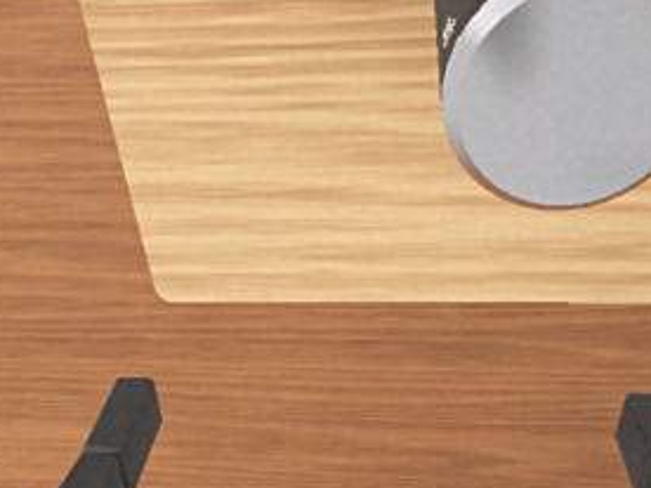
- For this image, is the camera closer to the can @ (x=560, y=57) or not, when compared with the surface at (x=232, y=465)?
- yes
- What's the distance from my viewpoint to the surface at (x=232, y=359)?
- 403 mm
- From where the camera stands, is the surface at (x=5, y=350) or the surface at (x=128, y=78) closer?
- the surface at (x=128, y=78)
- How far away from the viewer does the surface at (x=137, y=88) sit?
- 319 mm
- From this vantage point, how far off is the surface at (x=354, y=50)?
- 299 mm
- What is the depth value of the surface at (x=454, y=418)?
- 410 mm
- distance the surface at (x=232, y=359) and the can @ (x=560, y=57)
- 280 mm
